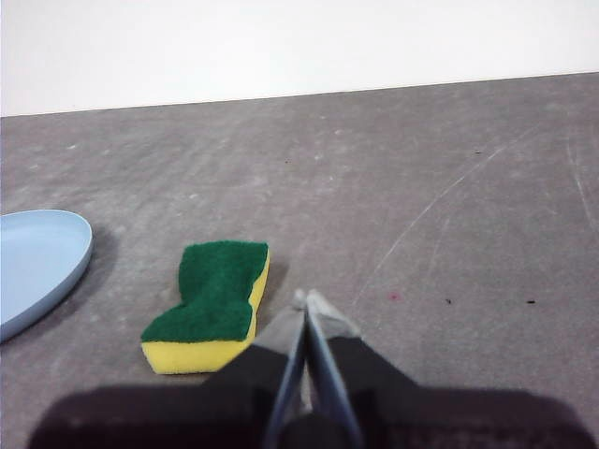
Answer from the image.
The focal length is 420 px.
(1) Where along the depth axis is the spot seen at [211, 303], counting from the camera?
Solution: 0.271 metres
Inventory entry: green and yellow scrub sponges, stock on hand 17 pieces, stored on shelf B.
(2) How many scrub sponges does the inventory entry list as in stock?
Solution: 17 pieces
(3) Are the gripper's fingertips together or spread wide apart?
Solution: Together
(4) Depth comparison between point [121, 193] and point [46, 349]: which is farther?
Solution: Point [121, 193]
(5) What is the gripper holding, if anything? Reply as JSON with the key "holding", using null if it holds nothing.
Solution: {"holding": null}
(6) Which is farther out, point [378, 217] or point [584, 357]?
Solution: Point [378, 217]
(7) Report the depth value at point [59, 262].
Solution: 0.381 metres
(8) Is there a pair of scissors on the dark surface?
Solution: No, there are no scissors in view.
